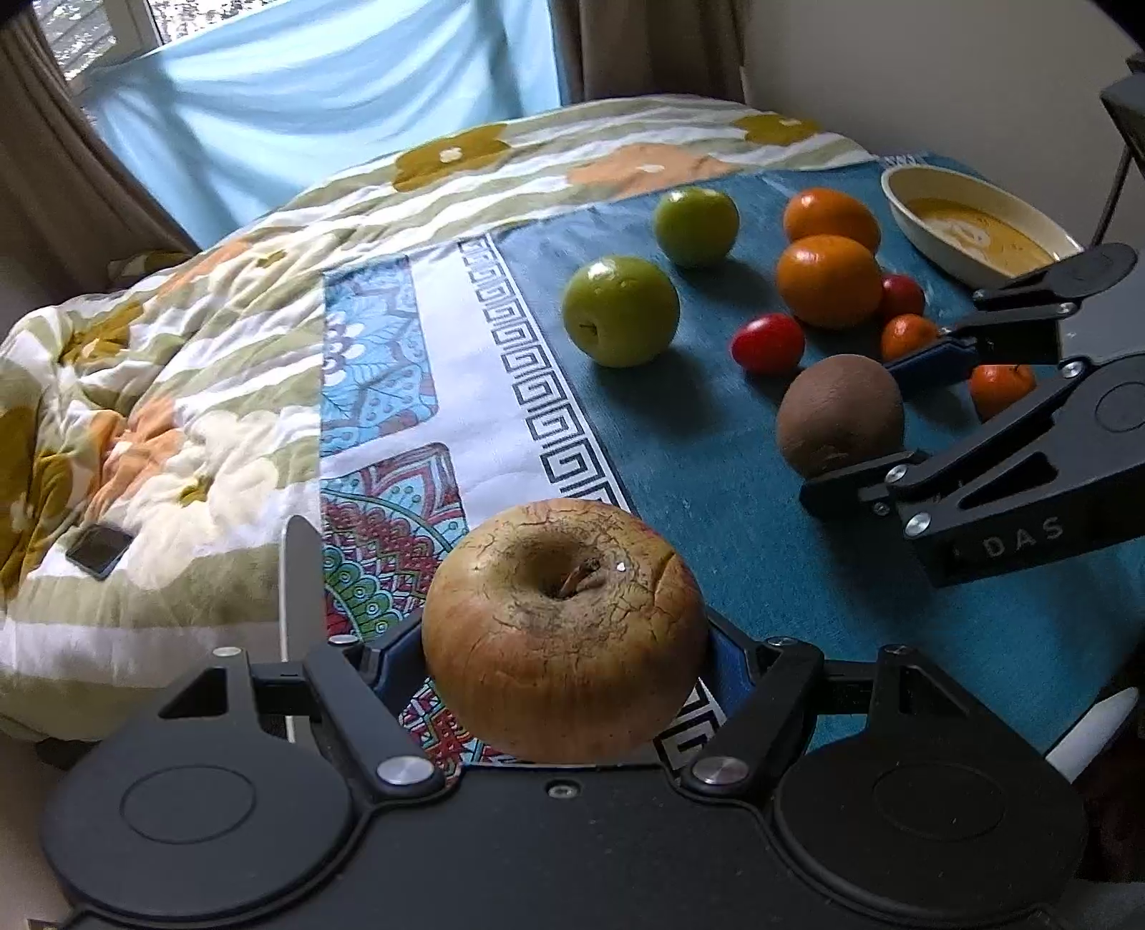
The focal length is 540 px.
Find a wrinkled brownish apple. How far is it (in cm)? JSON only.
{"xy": [566, 627], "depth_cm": 10.7}
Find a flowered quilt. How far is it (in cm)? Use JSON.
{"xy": [161, 411], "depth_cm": 65.7}
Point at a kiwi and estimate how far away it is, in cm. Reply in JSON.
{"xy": [841, 415], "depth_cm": 16.2}
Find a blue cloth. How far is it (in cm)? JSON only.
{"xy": [232, 117], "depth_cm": 96.4}
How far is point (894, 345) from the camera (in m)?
0.21
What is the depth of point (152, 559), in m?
0.47
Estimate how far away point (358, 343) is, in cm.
30.3
